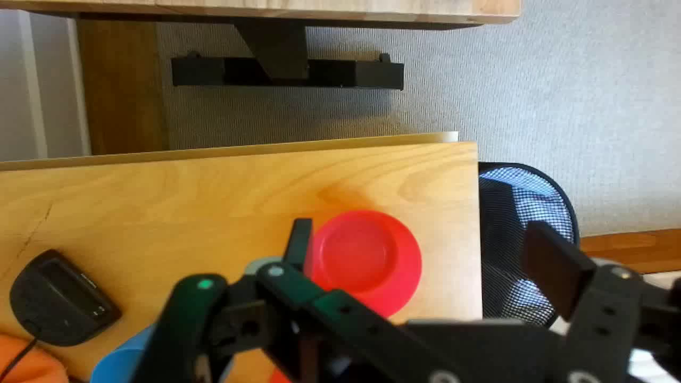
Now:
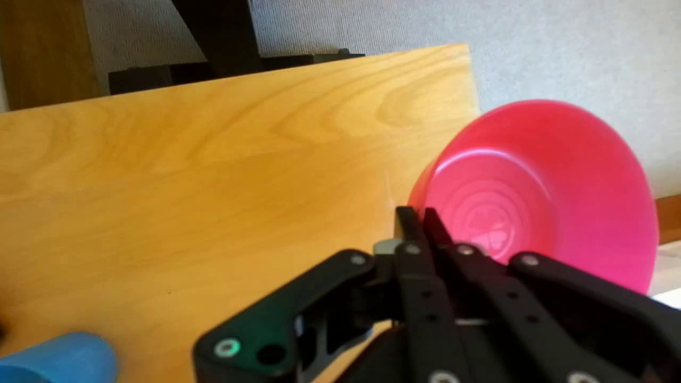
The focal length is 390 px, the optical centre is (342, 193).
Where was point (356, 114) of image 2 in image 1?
[383, 189]
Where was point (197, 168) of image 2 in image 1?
[261, 216]
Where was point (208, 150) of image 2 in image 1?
[270, 204]
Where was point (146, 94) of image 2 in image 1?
[230, 159]
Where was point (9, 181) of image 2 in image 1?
[132, 212]
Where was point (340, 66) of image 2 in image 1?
[374, 151]
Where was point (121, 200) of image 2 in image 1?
[206, 233]
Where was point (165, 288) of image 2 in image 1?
hidden
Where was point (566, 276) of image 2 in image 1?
on the gripper
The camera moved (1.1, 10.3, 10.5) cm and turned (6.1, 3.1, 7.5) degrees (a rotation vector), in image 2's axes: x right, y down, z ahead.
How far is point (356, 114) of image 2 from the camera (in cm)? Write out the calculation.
In image 1: (383, 189)
Lens distortion: small
With the camera's turn undone = (383, 189) rotated by (-6.1, -3.1, -7.5) degrees = (364, 227)
Parallax in y = 227 - 114 = 113 px
Pixels from centre = 227 - 193 = 34 px
Depth = (focal length · move down - pixels from centre · move ahead) / parallax = (390 · 10.3 - 34 · 10.5) / 113 = (4017 - 357) / 113 = 3660 / 113 = 32.4 cm
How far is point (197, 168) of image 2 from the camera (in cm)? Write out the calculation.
In image 1: (261, 216)
Lens distortion: small
With the camera's turn undone = (261, 216) rotated by (-6.1, -3.1, -7.5) degrees = (244, 271)
Parallax in y = 271 - 168 = 103 px
Pixels from centre = 271 - 193 = 78 px
Depth = (focal length · move down - pixels from centre · move ahead) / parallax = (390 · 10.3 - 78 · 10.5) / 103 = (4017 - 819) / 103 = 3198 / 103 = 31.0 cm
